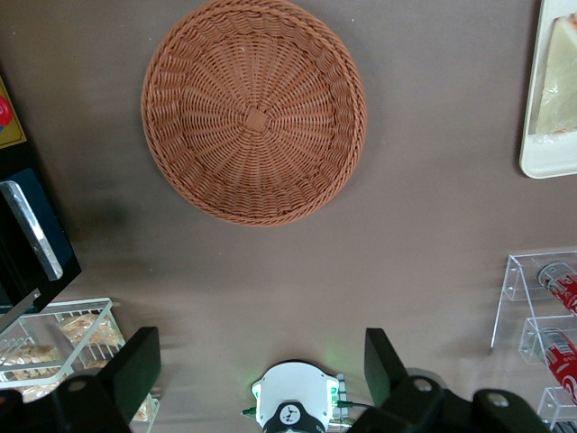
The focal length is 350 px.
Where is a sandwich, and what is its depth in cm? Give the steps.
Position in the image: (559, 78)
Edge pixels: (556, 21), (556, 133)
Size in the image = 133 - 21 = 112 px
True size ≈ 14.3 cm
Distance from the camera = focal length * true size / size in the image = 350 * 14.3 / 112 = 44.7 cm
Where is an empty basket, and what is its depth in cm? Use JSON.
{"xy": [254, 110], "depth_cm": 48.5}
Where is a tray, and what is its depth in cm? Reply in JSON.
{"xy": [541, 161], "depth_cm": 51.4}
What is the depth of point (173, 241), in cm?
60.5
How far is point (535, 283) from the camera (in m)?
0.62
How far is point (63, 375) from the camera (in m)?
0.54
